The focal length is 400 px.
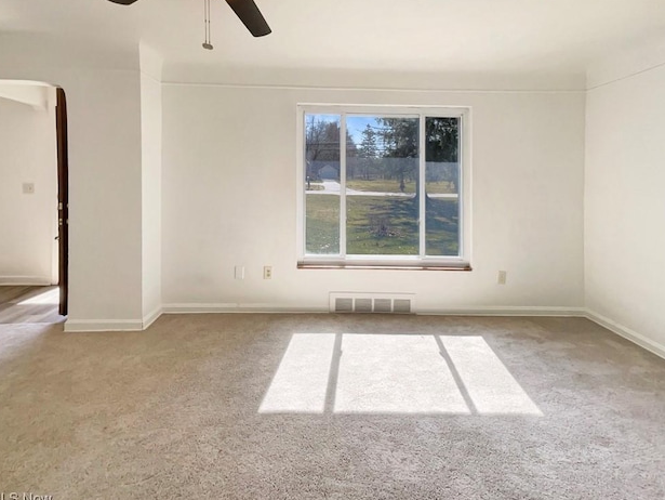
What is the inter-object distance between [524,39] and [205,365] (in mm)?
3374

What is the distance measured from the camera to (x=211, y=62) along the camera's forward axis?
12.2ft

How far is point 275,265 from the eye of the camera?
400 centimetres

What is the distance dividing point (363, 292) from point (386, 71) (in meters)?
2.16

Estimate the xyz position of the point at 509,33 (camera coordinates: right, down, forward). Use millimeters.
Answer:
(1305, -1596, 2968)

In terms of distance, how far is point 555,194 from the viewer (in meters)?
3.94

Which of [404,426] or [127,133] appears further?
[127,133]

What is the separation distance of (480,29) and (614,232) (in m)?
2.09

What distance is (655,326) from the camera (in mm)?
3061

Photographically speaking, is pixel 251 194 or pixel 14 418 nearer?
pixel 14 418

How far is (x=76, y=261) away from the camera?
340 centimetres

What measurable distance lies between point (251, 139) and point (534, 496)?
3.50 meters

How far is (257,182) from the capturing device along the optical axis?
3.95m

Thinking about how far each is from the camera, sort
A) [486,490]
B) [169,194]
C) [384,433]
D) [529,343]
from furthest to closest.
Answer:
1. [169,194]
2. [529,343]
3. [384,433]
4. [486,490]

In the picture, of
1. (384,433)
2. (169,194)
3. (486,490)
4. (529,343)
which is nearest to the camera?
(486,490)

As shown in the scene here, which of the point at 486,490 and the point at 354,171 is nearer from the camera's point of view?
the point at 486,490

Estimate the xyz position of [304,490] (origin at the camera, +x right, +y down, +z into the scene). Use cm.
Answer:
(-11, 93, 155)

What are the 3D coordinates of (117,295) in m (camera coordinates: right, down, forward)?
(-1.85, 0.40, 3.43)

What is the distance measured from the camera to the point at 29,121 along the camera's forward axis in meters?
4.99

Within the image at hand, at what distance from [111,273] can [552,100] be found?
4.36m

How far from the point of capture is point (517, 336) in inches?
134

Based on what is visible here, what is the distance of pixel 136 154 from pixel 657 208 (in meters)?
4.16

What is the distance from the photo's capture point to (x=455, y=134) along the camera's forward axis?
4113mm
